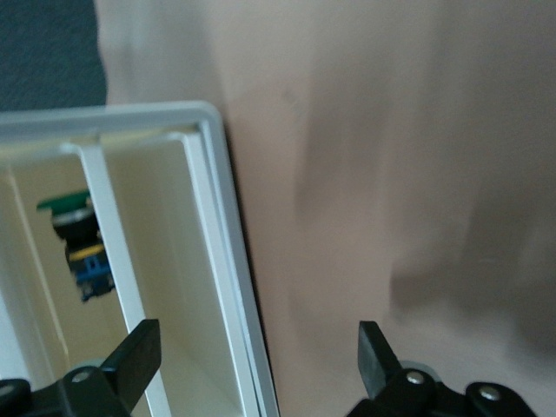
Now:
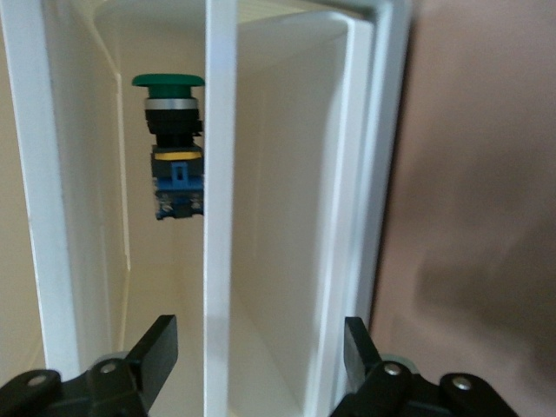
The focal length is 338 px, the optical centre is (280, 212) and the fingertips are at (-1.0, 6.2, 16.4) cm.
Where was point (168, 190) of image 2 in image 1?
[86, 278]
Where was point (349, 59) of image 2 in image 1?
[190, 161]
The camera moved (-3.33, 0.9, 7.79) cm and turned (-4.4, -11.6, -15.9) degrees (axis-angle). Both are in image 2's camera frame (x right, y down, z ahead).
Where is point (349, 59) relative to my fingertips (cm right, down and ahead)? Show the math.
Match in image 1: (190, 161)
Lens distortion: small
Corrected for the turn = (190, 161) rotated by (4.4, 11.6, 15.9) degrees = (279, 123)
Shift in x = 279 - 349 = -70 px
Pixels from centre = 279 - 280 = -1 px
Depth = (focal length * move right - pixels from centre * move ahead) / shift = (338 * (-3.33) - (-1) * 7.79) / (-70) = (-1125.54 - (-7.79)) / (-70) = -1117.75 / (-70) = 16.0 cm
Right of the camera = (x - centre x) * depth / focal length = (349 - 280) * 16.0 / 338 = 3.3 cm
Down from the camera = (y - centre y) * depth / focal length = (59 - 212) * 16.0 / 338 = -7.2 cm
Offset = (right, down, depth) - fingertips = (3.3, -7.2, 16.0) - (-1.0, 6.2, 16.4) = (4.3, -13.4, -0.4) cm
Between the fingers? no
